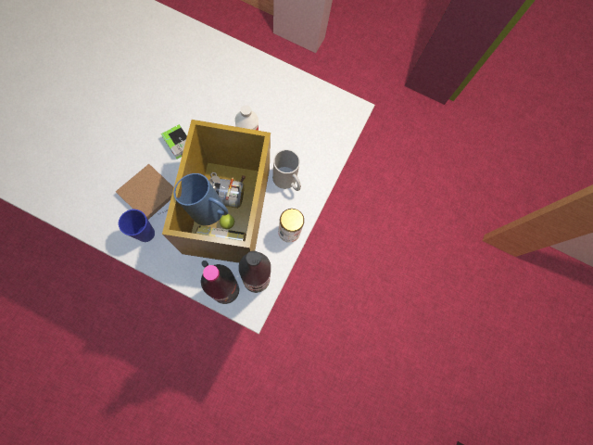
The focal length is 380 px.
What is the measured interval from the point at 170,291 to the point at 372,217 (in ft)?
3.317

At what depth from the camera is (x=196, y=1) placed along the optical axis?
2144 mm

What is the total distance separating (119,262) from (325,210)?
3.218 feet

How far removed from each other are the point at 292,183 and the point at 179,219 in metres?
0.351

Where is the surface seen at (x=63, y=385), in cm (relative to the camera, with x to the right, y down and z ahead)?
(-94.9, 66.2, 153.3)

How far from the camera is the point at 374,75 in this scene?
209.7cm

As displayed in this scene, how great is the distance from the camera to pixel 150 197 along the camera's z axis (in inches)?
42.39

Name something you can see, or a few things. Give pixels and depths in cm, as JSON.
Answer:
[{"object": "bottle", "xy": [255, 271], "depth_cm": 82.7}, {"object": "mug", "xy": [286, 164], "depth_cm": 114.1}, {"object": "cup", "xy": [135, 224], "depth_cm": 103.8}, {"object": "box", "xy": [146, 191], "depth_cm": 108.1}]

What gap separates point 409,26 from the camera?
2218mm

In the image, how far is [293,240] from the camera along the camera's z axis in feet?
3.522

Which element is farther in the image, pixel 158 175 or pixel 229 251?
pixel 158 175

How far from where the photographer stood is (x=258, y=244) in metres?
1.086

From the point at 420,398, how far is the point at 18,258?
1864 millimetres

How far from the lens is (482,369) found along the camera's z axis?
5.532ft

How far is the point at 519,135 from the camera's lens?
206.0 centimetres

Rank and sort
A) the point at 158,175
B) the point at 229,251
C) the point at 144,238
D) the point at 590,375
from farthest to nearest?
1. the point at 590,375
2. the point at 158,175
3. the point at 144,238
4. the point at 229,251

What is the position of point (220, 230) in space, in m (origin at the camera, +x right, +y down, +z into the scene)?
(-0.210, 0.022, 1.037)

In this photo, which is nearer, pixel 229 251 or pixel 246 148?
pixel 229 251
